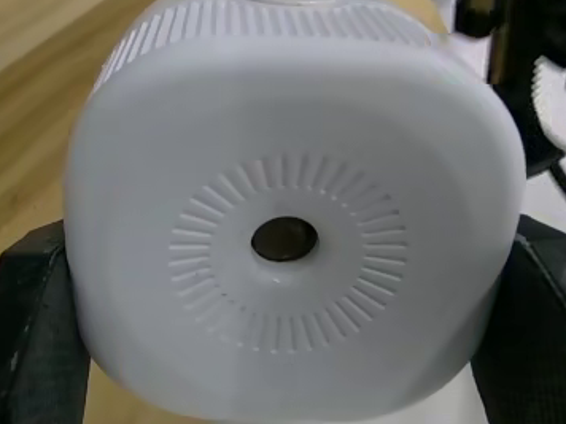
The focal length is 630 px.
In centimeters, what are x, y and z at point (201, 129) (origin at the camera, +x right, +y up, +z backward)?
(-0.9, 0.9, -7.1)

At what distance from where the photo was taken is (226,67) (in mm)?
69

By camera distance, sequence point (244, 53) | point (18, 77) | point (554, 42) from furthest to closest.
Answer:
point (18, 77) > point (554, 42) > point (244, 53)

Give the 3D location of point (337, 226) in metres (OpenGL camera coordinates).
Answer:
(0.007, -0.002, -0.080)

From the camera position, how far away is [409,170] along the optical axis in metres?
0.07

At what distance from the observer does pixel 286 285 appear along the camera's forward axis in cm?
8.3

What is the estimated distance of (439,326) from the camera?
8.6 cm

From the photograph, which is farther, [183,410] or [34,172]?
[34,172]

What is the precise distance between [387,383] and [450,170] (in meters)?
0.03

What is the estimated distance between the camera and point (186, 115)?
2.74 inches

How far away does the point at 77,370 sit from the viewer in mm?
85

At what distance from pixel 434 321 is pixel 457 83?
3.2 cm

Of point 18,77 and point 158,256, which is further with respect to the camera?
point 18,77

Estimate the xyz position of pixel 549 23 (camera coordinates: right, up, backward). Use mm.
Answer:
(68, 48, -160)

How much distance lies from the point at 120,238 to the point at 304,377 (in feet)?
0.11

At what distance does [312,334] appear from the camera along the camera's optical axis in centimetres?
8.6

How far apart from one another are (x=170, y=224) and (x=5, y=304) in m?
0.02

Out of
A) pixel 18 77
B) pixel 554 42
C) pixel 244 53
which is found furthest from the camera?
pixel 18 77

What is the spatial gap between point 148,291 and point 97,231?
0.42 inches

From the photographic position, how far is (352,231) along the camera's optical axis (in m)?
0.08

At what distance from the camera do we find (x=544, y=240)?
0.272ft
